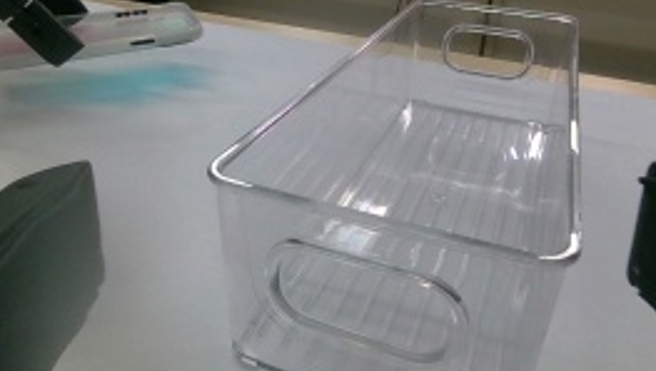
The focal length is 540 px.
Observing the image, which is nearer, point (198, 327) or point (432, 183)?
point (198, 327)

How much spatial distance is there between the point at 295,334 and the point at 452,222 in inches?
4.45

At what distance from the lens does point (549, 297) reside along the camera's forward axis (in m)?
0.13

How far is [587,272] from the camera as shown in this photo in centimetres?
23.6

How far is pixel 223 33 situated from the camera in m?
0.51

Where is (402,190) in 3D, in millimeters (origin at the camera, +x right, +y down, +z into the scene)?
(39, 2, 283)

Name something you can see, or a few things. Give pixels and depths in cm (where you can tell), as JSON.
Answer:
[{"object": "clear bin", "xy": [487, 13]}, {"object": "case", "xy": [125, 33], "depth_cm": 38.0}]

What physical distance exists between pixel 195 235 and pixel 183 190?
4.0 centimetres

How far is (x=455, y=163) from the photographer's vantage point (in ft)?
1.01

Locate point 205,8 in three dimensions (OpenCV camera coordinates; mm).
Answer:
(-409, -593, 1763)

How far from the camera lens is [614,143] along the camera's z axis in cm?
34.4

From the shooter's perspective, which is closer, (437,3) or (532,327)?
(532,327)

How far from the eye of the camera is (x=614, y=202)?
11.18 inches

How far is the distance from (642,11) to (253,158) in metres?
1.51

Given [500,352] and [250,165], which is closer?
[500,352]

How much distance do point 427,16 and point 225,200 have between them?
0.24 metres

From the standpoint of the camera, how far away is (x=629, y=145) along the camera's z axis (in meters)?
0.34

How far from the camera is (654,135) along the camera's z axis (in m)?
0.35
